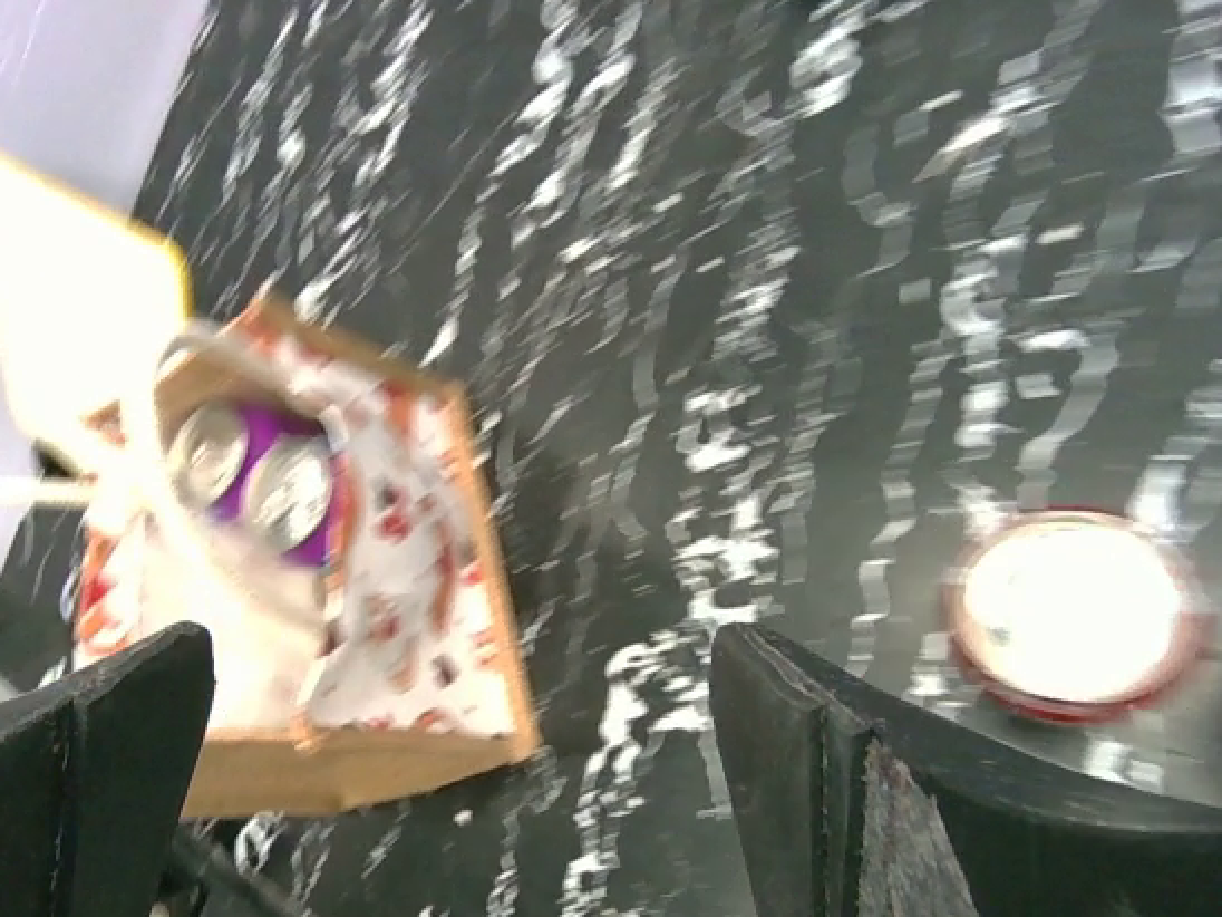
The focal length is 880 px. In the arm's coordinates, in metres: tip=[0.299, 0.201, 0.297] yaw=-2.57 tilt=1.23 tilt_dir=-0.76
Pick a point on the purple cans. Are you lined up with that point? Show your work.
Purple cans: at (253, 474)
Spot straight below the gripper: (829, 730)
Offset right in the picture: about -0.234 m
Offset up in the picture: about 0.126 m
Picture right, in the arm's axes = (cos(yaw), sin(yaw)) = (cos(-2.57), sin(-2.57)) = (-0.841, -0.541)
Picture up, in the arm's axes = (-sin(yaw), cos(yaw)) = (0.541, -0.841)
Move = offset right * picture right + offset up * picture up = -0.234 * (-0.841, -0.541) + 0.126 * (0.541, -0.841) = (0.265, 0.021) m
Goal = tip + move = (0.299, 0.201) + (0.265, 0.021) = (0.564, 0.222) m
Distance to move = sqrt(0.265^2 + 0.021^2) = 0.266 m
Lined up (within 0.02 m)? 0.266 >= 0.02, so no
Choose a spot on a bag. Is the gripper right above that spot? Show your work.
Bag: at (364, 668)
Spot straight below the gripper: (829, 730)
Offset right in the picture: about -0.154 m
Offset up in the picture: about 0.024 m
Picture right, in the arm's axes = (cos(yaw), sin(yaw)) = (cos(-2.57), sin(-2.57)) = (-0.841, -0.541)
Picture up, in the arm's axes = (-sin(yaw), cos(yaw)) = (0.541, -0.841)
Move = offset right * picture right + offset up * picture up = -0.154 * (-0.841, -0.541) + 0.024 * (0.541, -0.841) = (0.142, 0.063) m
Goal = tip + move = (0.299, 0.201) + (0.142, 0.063) = (0.441, 0.264) m
Distance to move = sqrt(0.142^2 + 0.063^2) = 0.155 m
Lined up (within 0.02 m)? 0.155 >= 0.02, so no
